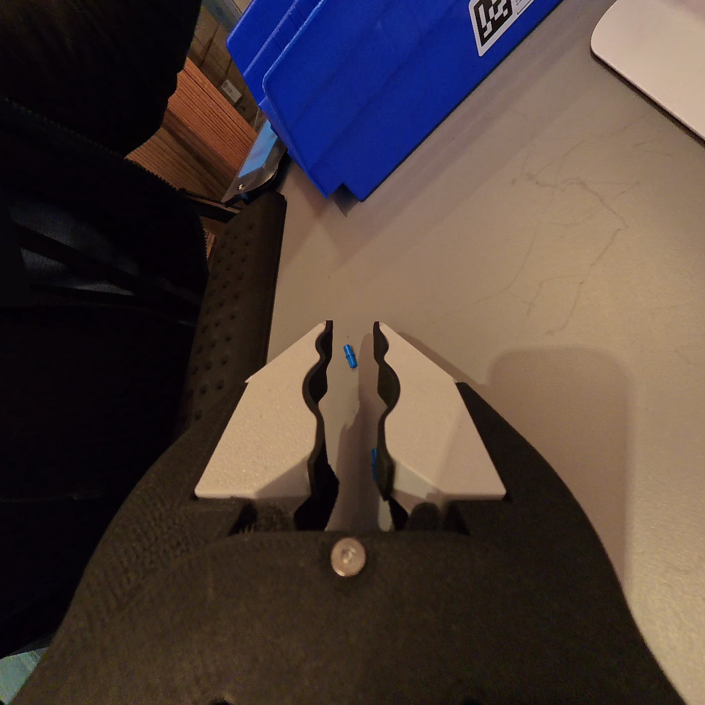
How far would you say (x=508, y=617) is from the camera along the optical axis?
0.141 feet

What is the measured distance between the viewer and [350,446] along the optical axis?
0.563ft

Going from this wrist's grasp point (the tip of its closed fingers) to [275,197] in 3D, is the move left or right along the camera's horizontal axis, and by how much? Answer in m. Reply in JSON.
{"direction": "left", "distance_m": 0.083}

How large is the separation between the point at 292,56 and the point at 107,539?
21.5 centimetres

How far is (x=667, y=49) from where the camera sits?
13.9 cm

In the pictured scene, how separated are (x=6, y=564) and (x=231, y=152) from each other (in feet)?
2.115

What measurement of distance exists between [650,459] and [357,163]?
9.03 inches

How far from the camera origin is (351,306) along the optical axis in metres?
0.210

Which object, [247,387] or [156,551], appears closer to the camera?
[156,551]

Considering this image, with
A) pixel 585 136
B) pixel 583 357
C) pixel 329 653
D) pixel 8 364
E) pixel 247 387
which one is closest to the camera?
pixel 329 653

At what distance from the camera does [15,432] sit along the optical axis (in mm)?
180

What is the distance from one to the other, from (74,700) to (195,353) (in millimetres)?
270

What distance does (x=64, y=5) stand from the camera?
10.46 inches

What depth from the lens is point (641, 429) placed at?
104 millimetres

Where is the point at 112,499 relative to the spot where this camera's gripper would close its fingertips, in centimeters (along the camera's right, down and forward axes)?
(-17.8, 12.4, 6.6)

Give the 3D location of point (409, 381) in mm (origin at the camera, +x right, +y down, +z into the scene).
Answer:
(18, 9, 94)

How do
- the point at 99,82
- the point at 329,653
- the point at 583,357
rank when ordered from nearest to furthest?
the point at 329,653
the point at 583,357
the point at 99,82

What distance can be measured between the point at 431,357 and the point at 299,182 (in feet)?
0.873

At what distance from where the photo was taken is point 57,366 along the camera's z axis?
20.3cm

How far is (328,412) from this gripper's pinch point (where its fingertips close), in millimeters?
67

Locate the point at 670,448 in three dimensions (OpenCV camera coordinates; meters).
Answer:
(0.106, 0.032, 0.099)

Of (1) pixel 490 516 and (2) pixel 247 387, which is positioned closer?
(1) pixel 490 516

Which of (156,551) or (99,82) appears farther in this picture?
(99,82)

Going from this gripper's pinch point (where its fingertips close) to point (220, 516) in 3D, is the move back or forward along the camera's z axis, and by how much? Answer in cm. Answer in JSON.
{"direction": "back", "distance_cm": 9.4}

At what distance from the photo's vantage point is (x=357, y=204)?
0.248 meters

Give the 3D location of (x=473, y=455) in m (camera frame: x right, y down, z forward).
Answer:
(0.029, 0.025, 0.072)

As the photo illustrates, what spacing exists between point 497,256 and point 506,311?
0.110 feet
